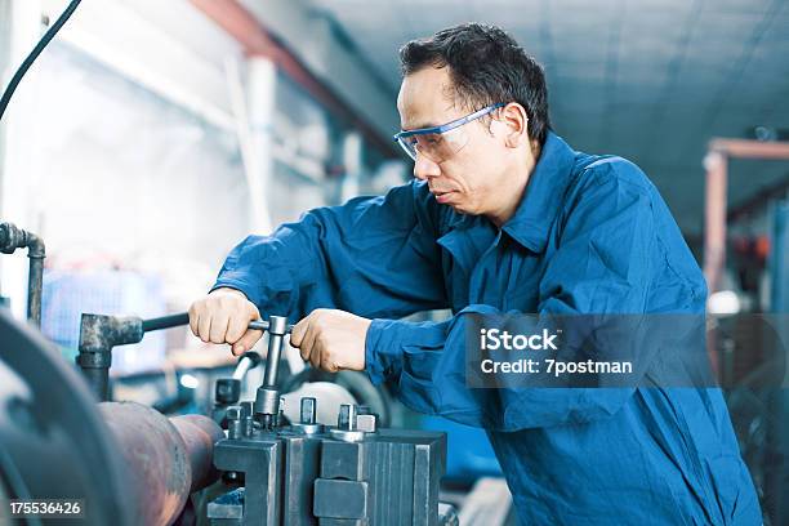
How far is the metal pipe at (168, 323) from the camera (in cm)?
114.5
